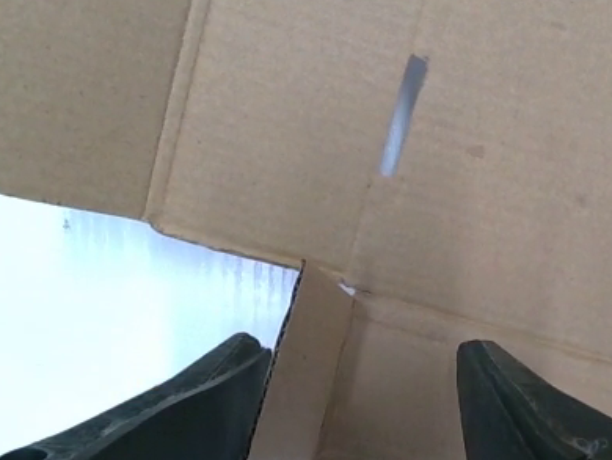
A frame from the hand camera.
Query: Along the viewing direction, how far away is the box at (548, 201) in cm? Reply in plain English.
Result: The estimated depth of the box at (548, 201) from the camera is 15.7 centimetres.
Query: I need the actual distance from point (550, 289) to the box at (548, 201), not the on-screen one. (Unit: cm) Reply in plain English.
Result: Between point (550, 289) and the box at (548, 201), the distance is 2.3 centimetres.
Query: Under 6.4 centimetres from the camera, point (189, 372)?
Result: No
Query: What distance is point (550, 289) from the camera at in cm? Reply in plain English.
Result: Relative to the camera, point (550, 289) sits at a depth of 15.8 centimetres.
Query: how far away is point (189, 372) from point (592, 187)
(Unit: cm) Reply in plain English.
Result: The direct distance between point (592, 187) and point (189, 372) works out to 11.2 centimetres.
